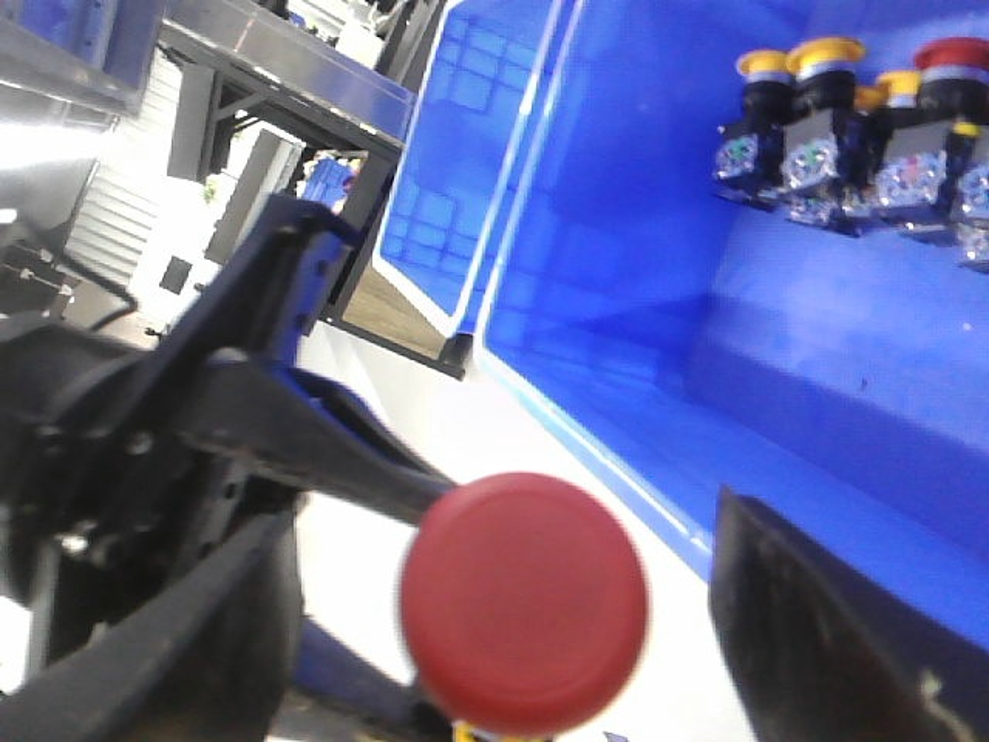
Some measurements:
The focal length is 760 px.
| fingertips to the yellow cap at (829, 47) | 38.6 cm |
| the red button at (523, 583) L-R distance from jaws | 0.2 cm right |
| the red button at (523, 583) depth estimate | 11.2 cm |
